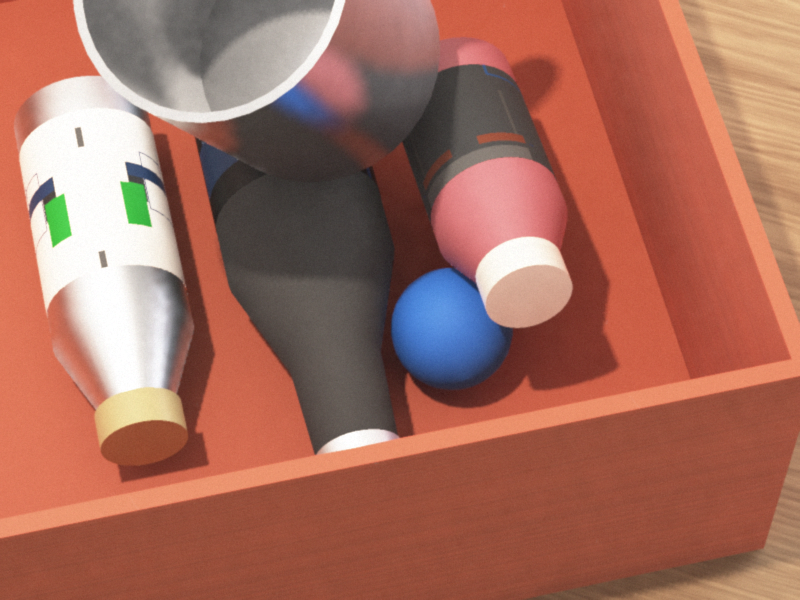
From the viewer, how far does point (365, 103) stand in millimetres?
746

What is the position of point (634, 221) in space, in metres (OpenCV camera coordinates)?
(0.087, -0.029, 0.868)

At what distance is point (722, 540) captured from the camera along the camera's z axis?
787mm

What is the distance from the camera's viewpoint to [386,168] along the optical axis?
2.891ft

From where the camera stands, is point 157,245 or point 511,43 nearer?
point 157,245

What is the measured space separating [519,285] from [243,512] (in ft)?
0.447

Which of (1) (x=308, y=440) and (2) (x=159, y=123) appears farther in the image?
(2) (x=159, y=123)

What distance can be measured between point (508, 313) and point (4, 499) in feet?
0.612

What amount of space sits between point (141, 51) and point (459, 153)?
11.5 centimetres

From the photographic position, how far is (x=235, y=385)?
0.831 meters

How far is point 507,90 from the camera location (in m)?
0.820

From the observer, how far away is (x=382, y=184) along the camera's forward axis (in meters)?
0.877

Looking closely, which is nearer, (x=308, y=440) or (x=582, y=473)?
(x=582, y=473)

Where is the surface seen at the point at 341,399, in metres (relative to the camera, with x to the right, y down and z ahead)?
(-0.019, 0.033, 0.777)

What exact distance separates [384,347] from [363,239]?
53 millimetres

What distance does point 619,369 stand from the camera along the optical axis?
0.835m

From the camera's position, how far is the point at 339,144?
76.1cm
